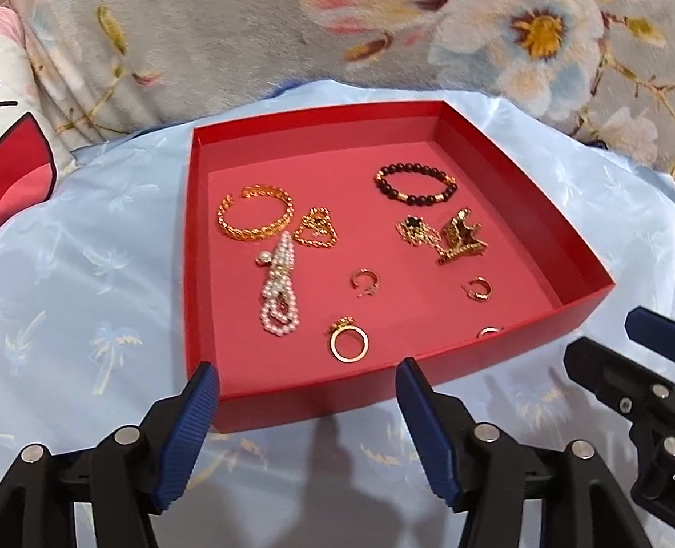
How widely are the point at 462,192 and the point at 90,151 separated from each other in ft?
1.470

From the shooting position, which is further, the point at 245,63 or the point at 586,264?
the point at 245,63

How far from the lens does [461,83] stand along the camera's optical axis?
345mm

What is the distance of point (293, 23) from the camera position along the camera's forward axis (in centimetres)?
29.5

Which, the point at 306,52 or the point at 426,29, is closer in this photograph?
the point at 426,29

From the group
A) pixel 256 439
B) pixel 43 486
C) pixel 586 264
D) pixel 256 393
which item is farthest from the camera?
pixel 586 264

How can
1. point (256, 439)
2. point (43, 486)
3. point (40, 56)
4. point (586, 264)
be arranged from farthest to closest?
point (40, 56), point (586, 264), point (256, 439), point (43, 486)

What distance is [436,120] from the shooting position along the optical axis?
0.324 meters

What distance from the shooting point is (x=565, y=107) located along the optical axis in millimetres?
344

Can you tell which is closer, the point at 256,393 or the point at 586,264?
the point at 256,393

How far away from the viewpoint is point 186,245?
17.7 cm

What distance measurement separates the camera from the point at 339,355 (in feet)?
0.620

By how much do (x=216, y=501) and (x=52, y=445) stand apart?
104mm

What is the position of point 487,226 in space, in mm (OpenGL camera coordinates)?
(121, 38, -263)

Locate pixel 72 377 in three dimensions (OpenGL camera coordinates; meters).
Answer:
(-0.161, -0.065, -0.164)

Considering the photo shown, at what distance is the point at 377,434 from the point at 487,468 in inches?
4.18

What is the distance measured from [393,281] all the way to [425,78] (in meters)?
0.265

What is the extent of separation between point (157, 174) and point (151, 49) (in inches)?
6.35

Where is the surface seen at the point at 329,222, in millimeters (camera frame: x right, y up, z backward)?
(-5, 38, -257)

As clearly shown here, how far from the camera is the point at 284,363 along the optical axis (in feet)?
0.609

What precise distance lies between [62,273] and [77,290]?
3.1cm

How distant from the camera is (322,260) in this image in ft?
0.773

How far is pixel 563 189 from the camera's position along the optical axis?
0.292m
